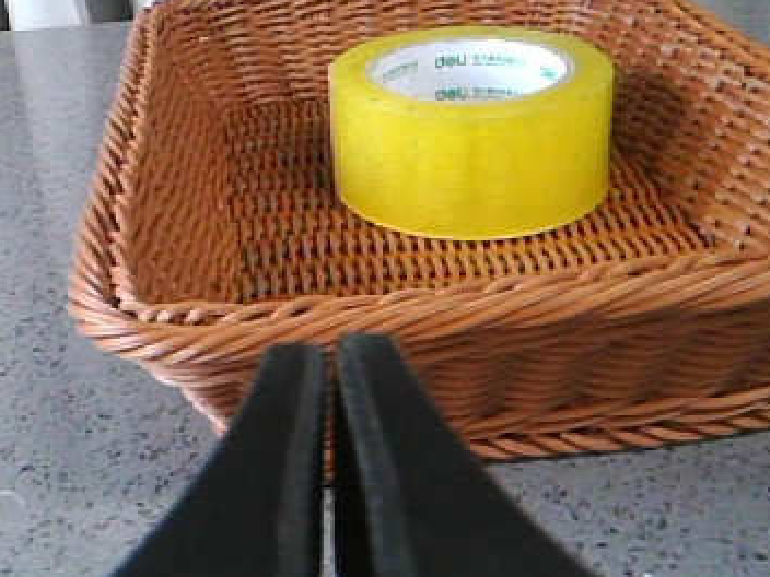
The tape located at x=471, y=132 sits 37 centimetres from the camera.
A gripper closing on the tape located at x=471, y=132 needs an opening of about 10 centimetres.
